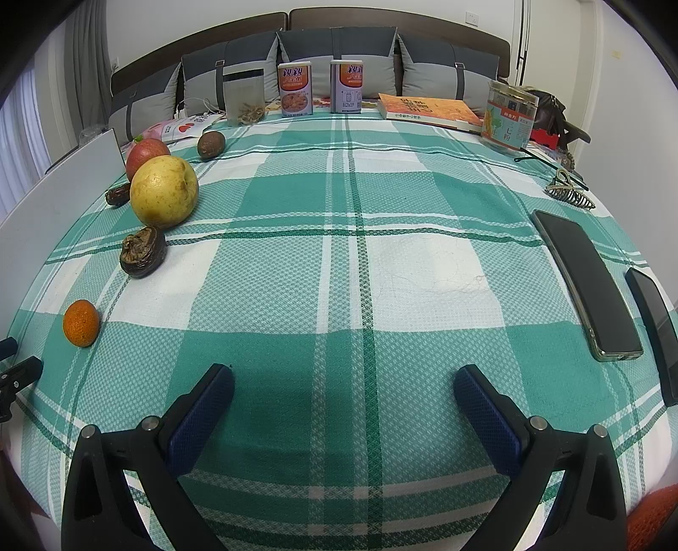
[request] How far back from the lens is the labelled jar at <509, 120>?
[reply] 28.6 cm
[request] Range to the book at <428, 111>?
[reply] 39.4 cm
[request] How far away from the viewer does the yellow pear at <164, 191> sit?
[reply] 15.2 cm
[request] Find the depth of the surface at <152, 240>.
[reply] 14.6 cm
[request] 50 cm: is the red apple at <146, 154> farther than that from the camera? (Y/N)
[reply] N
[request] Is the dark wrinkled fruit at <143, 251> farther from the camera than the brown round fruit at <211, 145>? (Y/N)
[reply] N
